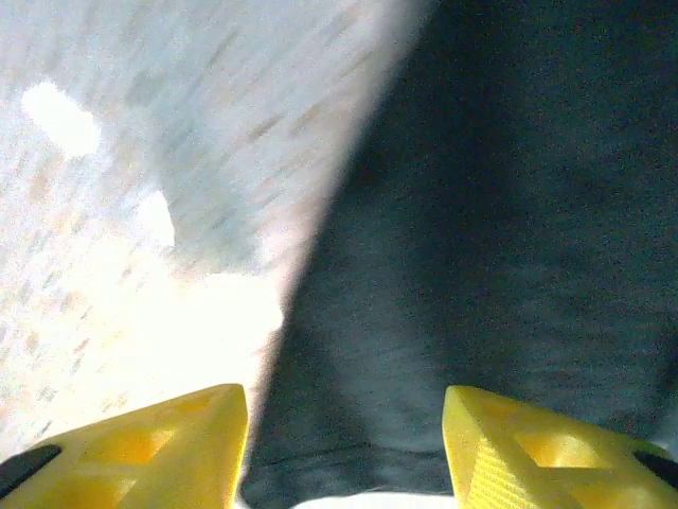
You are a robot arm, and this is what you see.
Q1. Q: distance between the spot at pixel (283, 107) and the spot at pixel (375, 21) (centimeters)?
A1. 2.7

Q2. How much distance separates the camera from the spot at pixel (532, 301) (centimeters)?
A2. 13.4

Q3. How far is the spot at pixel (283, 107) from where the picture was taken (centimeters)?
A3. 9.4

